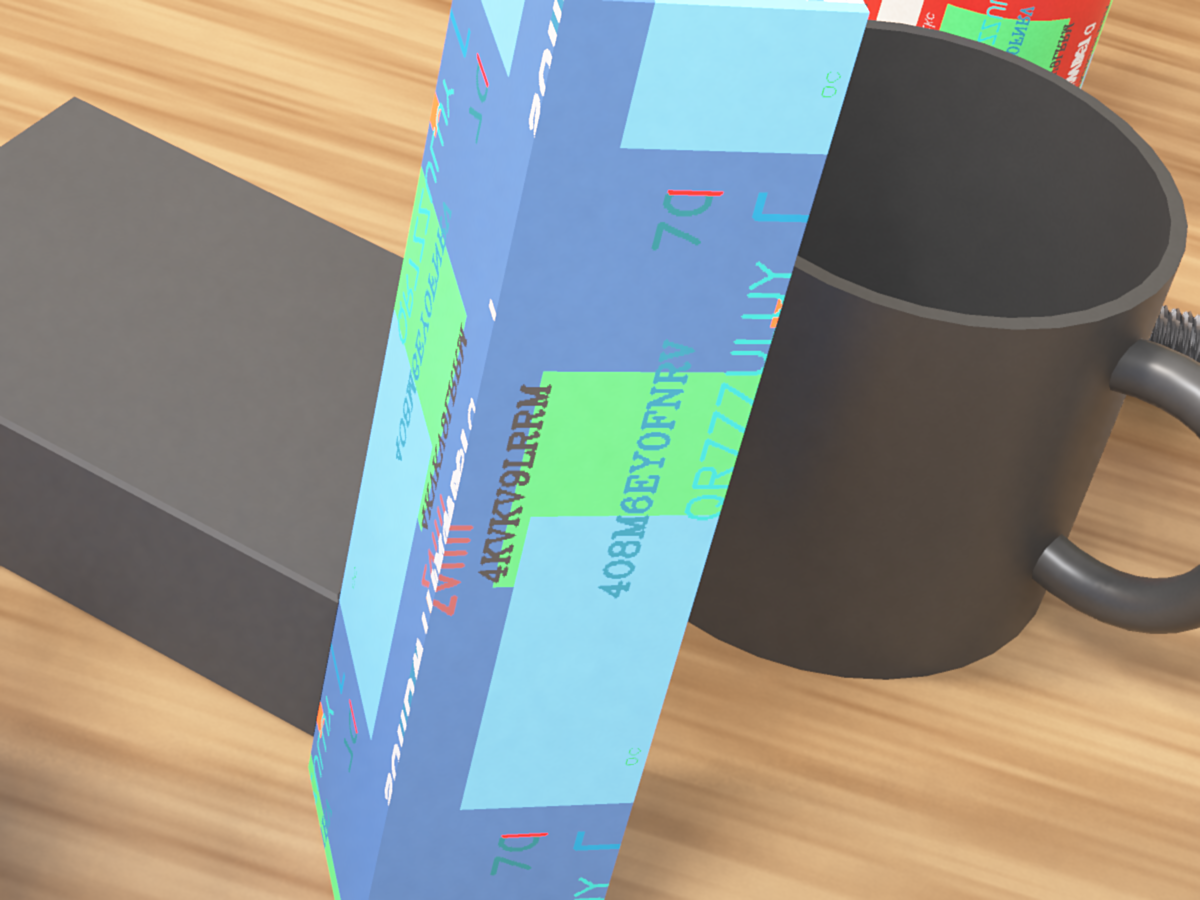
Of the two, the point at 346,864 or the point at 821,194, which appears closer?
the point at 346,864

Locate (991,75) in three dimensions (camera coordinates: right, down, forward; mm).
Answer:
(73, -70, 524)

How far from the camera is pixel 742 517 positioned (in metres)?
0.490

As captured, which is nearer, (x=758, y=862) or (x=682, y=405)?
(x=682, y=405)

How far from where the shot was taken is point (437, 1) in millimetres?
653

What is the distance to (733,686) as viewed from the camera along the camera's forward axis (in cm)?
49.9

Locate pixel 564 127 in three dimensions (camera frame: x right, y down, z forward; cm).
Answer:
(-0.4, -3.8, 33.2)

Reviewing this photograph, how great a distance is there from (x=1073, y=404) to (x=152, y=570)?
0.157 m

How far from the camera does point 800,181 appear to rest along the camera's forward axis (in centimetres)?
34.6

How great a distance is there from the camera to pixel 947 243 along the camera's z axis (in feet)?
1.797

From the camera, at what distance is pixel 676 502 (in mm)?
378

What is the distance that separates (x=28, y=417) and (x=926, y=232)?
7.15 inches

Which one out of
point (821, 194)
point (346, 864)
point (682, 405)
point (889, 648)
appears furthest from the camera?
point (821, 194)

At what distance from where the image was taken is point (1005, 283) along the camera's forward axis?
0.544 m

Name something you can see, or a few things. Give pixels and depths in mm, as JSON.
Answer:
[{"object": "box", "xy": [184, 400], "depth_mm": 478}]

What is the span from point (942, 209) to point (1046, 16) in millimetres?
76

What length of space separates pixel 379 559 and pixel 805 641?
0.114m

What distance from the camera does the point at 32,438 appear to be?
0.464 m
